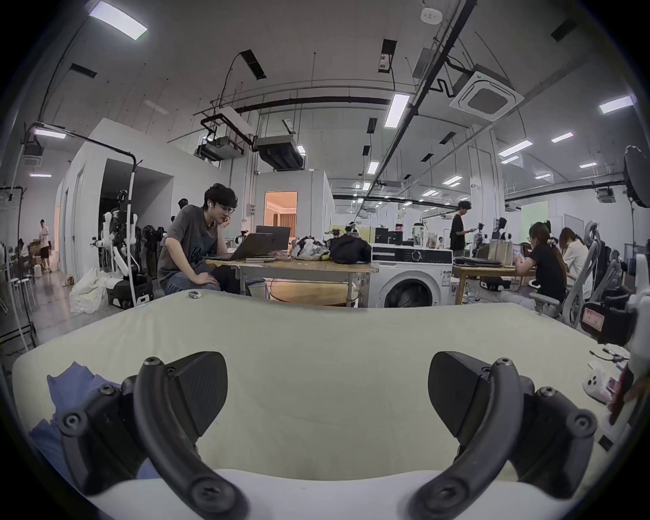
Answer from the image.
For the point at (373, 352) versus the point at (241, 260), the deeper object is the point at (241, 260).
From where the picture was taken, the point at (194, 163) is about 392 cm away.
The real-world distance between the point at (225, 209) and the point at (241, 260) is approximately 45 cm.
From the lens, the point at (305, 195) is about 591 cm away.
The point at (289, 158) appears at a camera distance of 497 cm.
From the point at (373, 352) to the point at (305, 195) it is 596 cm.
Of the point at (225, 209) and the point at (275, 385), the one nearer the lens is the point at (275, 385).
